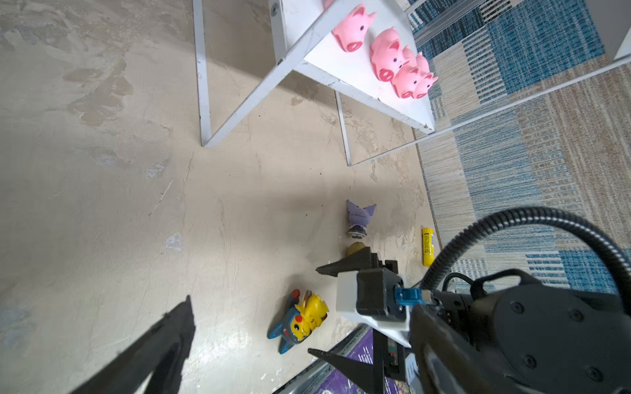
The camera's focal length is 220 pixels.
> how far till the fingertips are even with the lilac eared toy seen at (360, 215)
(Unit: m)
0.264m
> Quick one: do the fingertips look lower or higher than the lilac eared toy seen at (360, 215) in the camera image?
lower
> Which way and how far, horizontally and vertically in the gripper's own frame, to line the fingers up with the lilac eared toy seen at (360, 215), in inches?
right: 4.1in, then down: 4.8in
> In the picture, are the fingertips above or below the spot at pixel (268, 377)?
above
